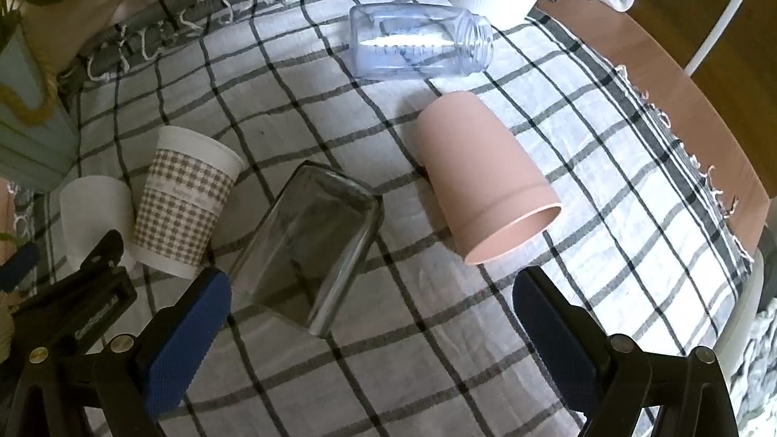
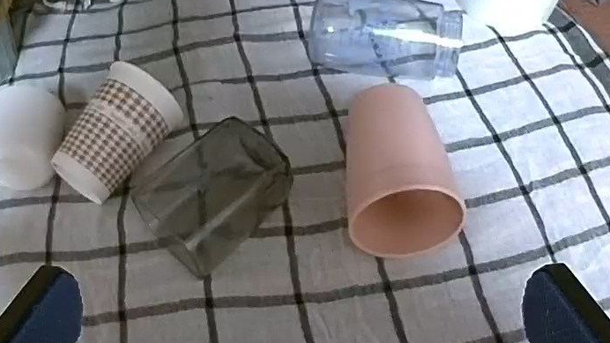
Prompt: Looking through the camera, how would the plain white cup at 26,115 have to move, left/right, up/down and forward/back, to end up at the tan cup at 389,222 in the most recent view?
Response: right: 27.7 cm / down: 7.3 cm / back: 2.8 cm

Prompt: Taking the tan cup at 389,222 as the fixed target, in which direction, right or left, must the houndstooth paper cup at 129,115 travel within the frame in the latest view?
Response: right

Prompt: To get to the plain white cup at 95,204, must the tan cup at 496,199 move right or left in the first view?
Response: left

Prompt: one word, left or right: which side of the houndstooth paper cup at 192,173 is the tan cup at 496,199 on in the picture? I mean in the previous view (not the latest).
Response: right

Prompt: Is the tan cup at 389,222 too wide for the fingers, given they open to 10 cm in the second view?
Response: no

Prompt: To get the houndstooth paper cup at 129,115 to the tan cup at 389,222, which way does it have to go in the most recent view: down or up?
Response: down

